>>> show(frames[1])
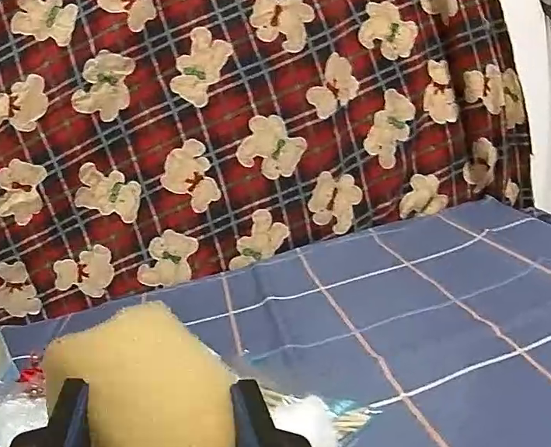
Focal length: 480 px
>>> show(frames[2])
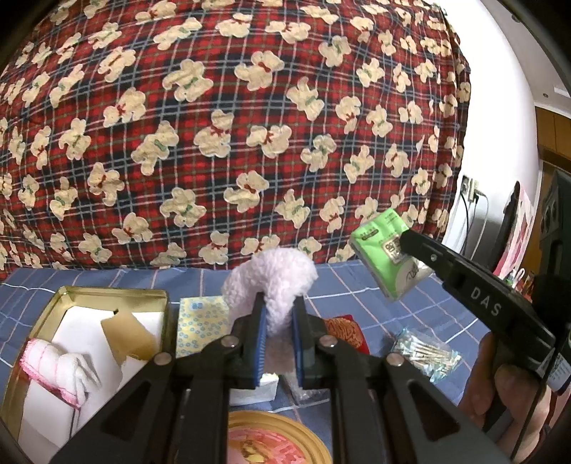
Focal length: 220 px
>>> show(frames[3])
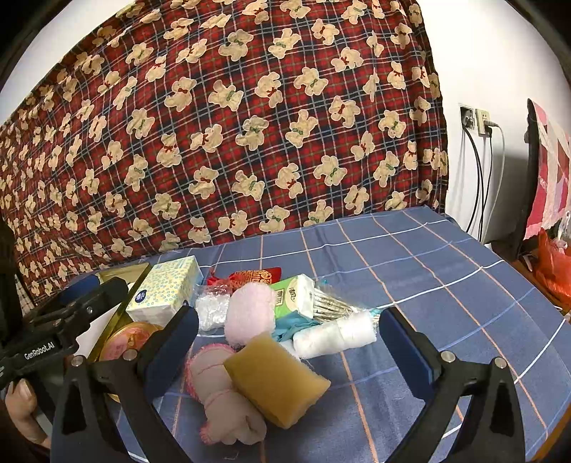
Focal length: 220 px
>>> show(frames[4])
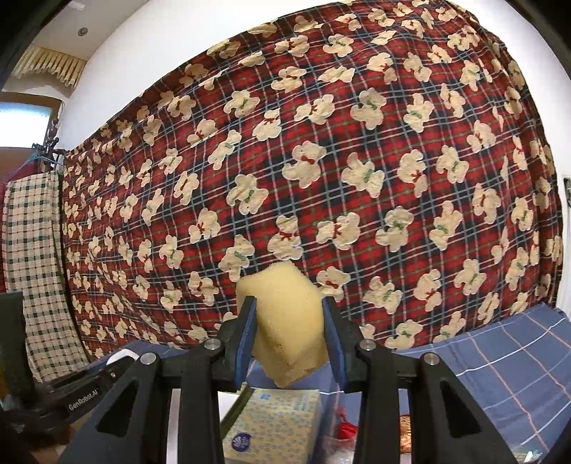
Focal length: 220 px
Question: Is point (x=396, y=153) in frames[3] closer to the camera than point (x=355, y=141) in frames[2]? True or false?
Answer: false

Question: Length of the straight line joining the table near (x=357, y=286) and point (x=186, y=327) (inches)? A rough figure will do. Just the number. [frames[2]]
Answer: 13

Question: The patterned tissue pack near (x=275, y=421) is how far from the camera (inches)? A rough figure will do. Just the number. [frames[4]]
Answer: 7

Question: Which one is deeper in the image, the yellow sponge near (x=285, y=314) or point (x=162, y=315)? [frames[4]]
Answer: point (x=162, y=315)

